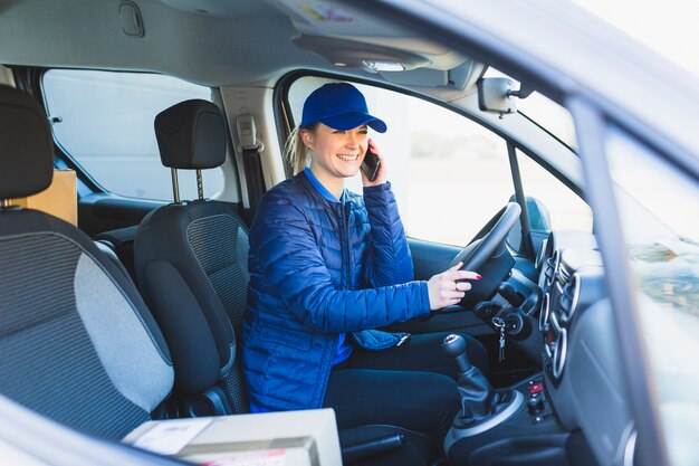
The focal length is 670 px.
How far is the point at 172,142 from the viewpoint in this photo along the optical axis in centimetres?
225

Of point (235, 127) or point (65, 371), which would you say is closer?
point (65, 371)

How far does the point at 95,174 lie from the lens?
4.20 m

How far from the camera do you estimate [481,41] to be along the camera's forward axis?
71 centimetres

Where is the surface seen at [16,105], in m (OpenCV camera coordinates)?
(-0.71, -0.27, 1.42)

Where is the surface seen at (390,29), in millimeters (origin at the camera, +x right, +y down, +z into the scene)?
(47, -236, 772)

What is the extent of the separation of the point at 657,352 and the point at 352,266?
4.02ft

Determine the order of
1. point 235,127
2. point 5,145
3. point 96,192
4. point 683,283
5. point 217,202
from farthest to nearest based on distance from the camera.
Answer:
point 96,192 > point 235,127 > point 217,202 > point 5,145 > point 683,283

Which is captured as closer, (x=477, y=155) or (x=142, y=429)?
(x=142, y=429)

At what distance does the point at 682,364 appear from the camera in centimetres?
76

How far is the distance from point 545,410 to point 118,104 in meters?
3.67

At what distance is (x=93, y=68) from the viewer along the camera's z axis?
3.34 metres

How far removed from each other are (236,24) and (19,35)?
128 cm

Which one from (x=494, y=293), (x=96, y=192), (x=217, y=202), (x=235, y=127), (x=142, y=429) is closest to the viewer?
(x=142, y=429)

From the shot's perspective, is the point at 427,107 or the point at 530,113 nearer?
the point at 530,113

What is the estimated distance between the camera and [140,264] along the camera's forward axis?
203 cm

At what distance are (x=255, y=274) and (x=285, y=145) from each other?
1.31 meters

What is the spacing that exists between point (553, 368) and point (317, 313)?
566 mm

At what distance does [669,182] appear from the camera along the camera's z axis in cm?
71

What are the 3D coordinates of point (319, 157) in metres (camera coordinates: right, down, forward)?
(-0.08, -0.22, 1.91)

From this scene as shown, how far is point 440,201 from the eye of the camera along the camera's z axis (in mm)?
3564

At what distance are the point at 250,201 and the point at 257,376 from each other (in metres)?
1.44

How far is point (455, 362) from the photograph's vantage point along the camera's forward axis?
1.63 metres
